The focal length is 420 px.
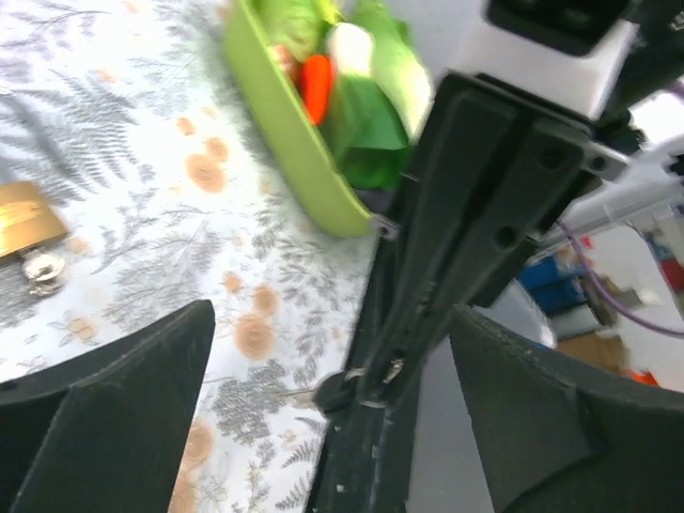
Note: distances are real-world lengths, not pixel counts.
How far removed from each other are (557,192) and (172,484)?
15.8 cm

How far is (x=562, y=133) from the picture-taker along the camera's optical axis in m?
0.146

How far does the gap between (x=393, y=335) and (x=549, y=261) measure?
2.804 metres

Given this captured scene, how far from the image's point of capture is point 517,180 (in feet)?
0.503

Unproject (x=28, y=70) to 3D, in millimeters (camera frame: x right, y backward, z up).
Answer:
(-244, -331, 152)

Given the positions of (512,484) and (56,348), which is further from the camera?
(56,348)

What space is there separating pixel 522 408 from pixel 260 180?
425 mm

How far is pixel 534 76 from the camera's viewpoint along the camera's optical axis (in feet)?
0.502

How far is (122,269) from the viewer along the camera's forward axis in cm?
32.2

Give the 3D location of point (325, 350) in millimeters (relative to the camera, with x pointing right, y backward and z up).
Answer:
(-9, -443, -95)

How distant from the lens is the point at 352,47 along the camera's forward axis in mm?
523

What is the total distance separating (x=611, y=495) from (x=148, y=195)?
0.375 meters

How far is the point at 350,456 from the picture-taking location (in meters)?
0.409

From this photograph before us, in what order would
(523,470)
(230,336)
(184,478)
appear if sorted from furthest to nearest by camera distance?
(230,336)
(184,478)
(523,470)

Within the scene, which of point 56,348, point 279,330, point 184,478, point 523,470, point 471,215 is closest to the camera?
point 523,470

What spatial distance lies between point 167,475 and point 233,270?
295 mm

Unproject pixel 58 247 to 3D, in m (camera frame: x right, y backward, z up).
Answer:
(-0.195, -0.295, 0.009)

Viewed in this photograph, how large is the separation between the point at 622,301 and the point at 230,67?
2.567 meters

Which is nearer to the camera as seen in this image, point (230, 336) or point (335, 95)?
point (230, 336)

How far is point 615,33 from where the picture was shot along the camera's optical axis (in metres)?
0.139

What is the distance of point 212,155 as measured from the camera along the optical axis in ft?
1.439

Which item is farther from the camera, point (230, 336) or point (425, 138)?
point (230, 336)

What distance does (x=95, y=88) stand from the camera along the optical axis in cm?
36.9
